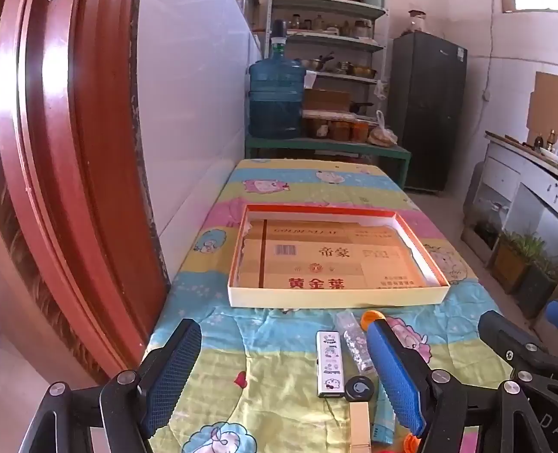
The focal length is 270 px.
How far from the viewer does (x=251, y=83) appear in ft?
3.59

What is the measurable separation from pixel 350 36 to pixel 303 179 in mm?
2090

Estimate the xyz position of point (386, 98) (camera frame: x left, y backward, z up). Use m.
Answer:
(-0.932, -2.029, 1.159)

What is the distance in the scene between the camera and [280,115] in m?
1.18

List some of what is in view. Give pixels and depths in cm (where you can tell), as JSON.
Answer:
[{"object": "cartoon-print cloth", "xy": [291, 171], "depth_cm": 79.6}, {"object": "dark fridge", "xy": [428, 107], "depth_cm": 183.7}, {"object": "white cartoon-printed box", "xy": [328, 364], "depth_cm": 23.9}, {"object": "black round cap", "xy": [359, 389], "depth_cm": 21.0}, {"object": "gold lighter", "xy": [360, 432], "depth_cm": 16.6}, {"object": "blue water jug", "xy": [275, 99]}]

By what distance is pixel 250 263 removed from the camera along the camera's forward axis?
1.271ft

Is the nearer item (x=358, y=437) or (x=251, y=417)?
(x=358, y=437)

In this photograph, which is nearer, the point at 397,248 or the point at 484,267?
the point at 397,248

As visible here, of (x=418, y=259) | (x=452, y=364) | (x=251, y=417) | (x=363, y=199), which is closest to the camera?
(x=251, y=417)

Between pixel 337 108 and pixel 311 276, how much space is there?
114.0 centimetres

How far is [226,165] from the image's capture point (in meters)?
0.74

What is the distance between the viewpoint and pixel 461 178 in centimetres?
205.9

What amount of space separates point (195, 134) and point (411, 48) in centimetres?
215.2

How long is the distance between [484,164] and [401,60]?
120.1 centimetres

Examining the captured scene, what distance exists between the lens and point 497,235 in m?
1.23

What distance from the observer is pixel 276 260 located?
393 millimetres

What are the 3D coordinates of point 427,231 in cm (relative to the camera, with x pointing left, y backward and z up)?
(-32.1, -51.2, -0.5)

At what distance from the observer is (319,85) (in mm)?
2180
